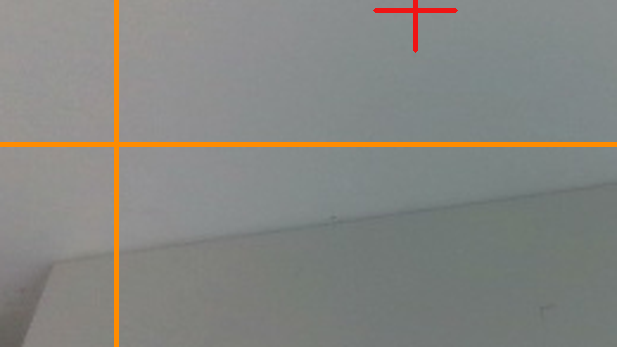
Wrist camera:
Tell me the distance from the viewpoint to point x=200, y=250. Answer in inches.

27.8 inches.

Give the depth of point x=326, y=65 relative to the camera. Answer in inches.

25.3 inches.

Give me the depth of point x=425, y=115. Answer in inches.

25.7 inches.

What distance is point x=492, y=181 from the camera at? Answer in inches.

26.5 inches.

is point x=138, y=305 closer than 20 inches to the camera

No.

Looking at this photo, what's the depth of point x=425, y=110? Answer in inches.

25.7 inches.

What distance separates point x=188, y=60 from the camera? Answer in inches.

25.4 inches.

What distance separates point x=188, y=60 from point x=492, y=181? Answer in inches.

7.8 inches.

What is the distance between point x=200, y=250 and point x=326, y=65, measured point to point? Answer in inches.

6.0 inches.

